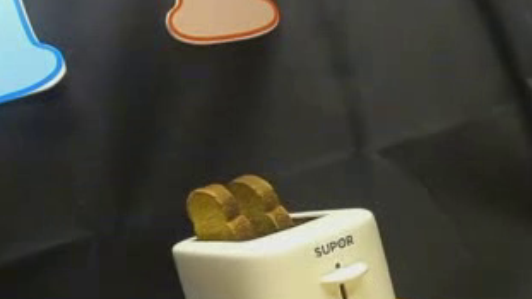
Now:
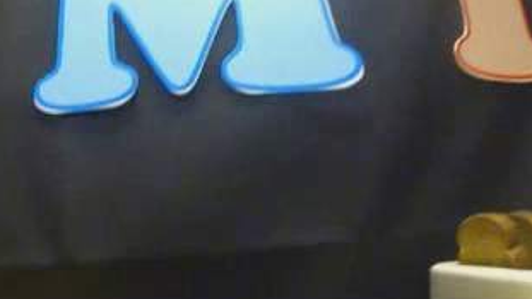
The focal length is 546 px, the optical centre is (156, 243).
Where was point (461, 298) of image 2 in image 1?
[200, 276]
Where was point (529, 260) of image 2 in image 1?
[254, 228]
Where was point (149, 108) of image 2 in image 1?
out of view
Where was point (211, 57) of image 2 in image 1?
out of view
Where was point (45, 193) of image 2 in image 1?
out of view
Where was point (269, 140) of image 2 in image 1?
out of view
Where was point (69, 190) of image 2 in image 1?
out of view
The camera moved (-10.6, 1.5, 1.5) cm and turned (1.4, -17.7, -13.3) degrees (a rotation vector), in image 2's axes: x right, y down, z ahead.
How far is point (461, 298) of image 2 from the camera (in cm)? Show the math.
In image 1: (200, 276)
Lens distortion: too large to triangulate
Depth by eye ~ 46.6 cm
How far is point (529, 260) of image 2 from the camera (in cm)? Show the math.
In image 1: (254, 228)
Lens distortion: too large to triangulate
Depth by eye ~ 40.2 cm
